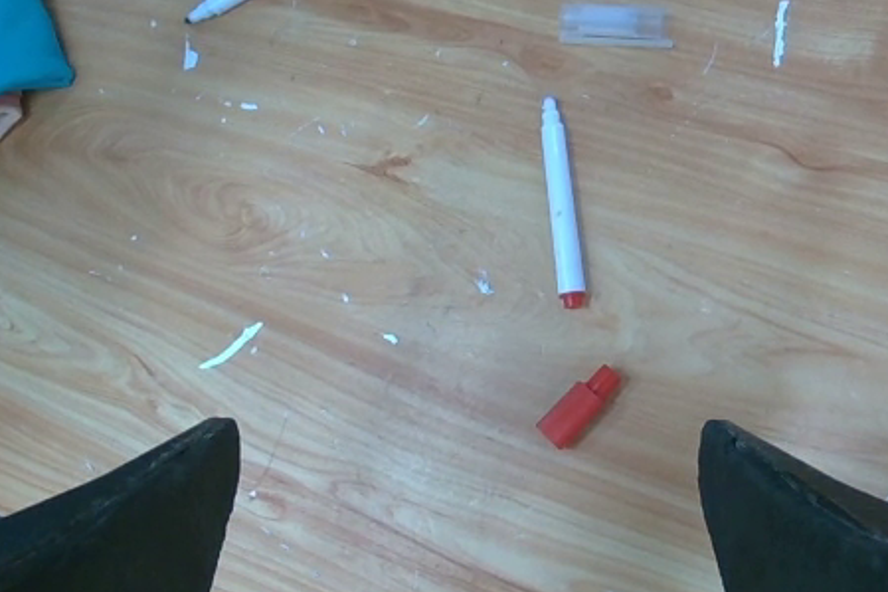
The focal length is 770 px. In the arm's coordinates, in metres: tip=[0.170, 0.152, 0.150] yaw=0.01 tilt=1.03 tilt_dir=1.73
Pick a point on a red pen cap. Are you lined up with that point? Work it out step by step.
Red pen cap: at (564, 424)
Going straight down, the gripper lands at: (543, 440)
Gap right in the image ≈ 0.008 m
Gap up in the image ≈ 0.006 m
Image right, in the arm's axes = (cos(yaw), sin(yaw)) = (cos(0.01), sin(0.01)) = (1.000, 0.010)
Image up, in the arm's axes = (-sin(yaw), cos(yaw)) = (-0.010, 1.000)
Move = gap right * image right + gap up * image up = 0.008 * (1.000, 0.010) + 0.006 * (-0.010, 1.000) = (0.008, 0.006) m
New position = tip + move = (0.170, 0.152) + (0.008, 0.006) = (0.178, 0.158) m
Distance to move = sqrt(0.008^2 + 0.006^2) = 0.010 m
Lined up (within 0.02 m)? 0.010 < 0.02, so yes
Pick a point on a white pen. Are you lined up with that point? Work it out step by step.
White pen: at (568, 262)
Going straight down, the gripper lands at: (543, 440)
Gap right in the image ≈ 0.010 m
Gap up in the image ≈ 0.066 m
Image right, in the arm's axes = (cos(yaw), sin(yaw)) = (cos(0.01), sin(0.01)) = (1.000, 0.010)
Image up, in the arm's axes = (-sin(yaw), cos(yaw)) = (-0.010, 1.000)
Move = gap right * image right + gap up * image up = 0.010 * (1.000, 0.010) + 0.066 * (-0.010, 1.000) = (0.009, 0.066) m
New position = tip + move = (0.170, 0.152) + (0.009, 0.066) = (0.179, 0.218) m
Distance to move = sqrt(0.009^2 + 0.066^2) = 0.067 m
Lined up (within 0.02 m)? 0.067 >= 0.02, so no
